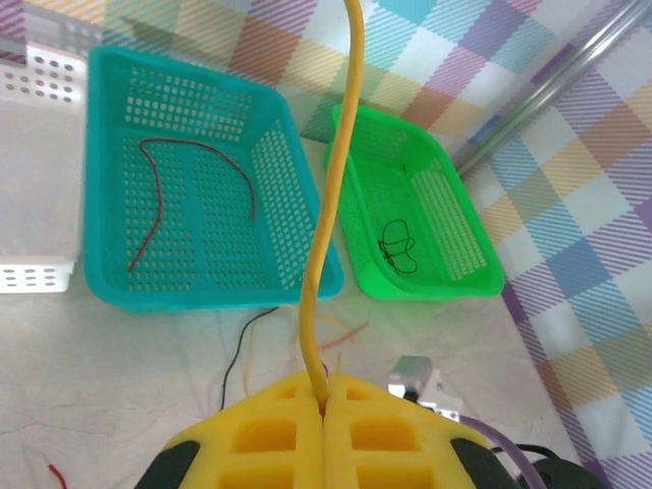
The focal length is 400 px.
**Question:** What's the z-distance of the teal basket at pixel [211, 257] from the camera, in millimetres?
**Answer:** 510

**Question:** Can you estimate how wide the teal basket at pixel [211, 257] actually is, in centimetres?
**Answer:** 26.1

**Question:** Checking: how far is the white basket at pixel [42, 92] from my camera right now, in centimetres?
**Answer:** 49.8

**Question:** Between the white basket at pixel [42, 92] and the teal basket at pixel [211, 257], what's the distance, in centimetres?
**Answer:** 29.6

